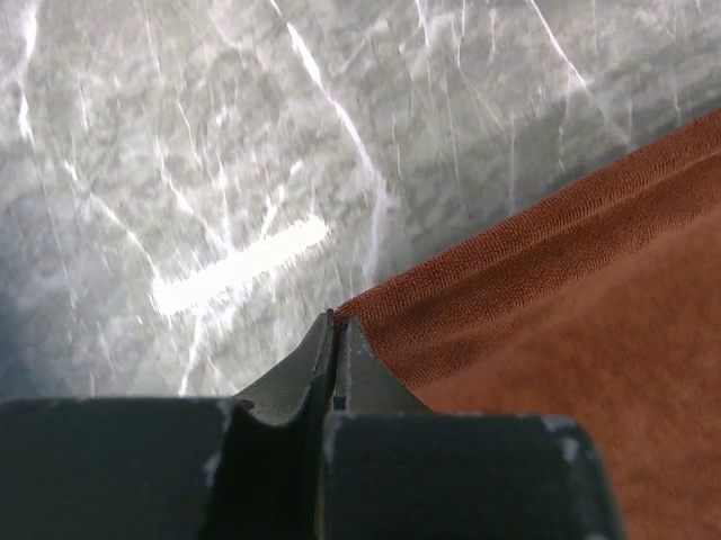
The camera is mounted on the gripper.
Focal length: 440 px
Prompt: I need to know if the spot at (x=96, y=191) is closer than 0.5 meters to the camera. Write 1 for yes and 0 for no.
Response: 1

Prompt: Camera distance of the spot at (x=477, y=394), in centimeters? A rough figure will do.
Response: 23 centimeters

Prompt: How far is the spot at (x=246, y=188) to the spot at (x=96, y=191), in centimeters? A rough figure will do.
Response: 8 centimeters

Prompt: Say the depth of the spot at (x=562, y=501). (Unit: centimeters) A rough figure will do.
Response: 3 centimeters

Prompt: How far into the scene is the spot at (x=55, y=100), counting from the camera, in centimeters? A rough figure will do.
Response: 22 centimeters

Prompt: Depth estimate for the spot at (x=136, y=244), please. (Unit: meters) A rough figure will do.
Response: 0.22 meters

